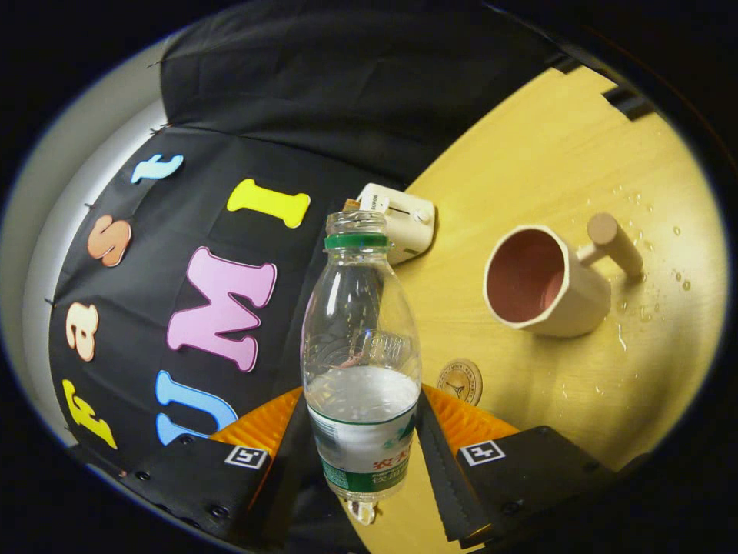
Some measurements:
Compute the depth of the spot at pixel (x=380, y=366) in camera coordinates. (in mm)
Around 102 mm
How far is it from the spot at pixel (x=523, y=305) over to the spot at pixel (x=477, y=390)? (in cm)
Around 16.6 cm
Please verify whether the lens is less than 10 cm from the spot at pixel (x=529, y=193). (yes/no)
No
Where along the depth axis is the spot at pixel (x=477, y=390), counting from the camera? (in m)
Around 0.279 m
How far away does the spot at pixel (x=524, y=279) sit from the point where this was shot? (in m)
Around 0.202 m
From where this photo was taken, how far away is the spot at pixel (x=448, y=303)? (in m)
Around 0.422 m
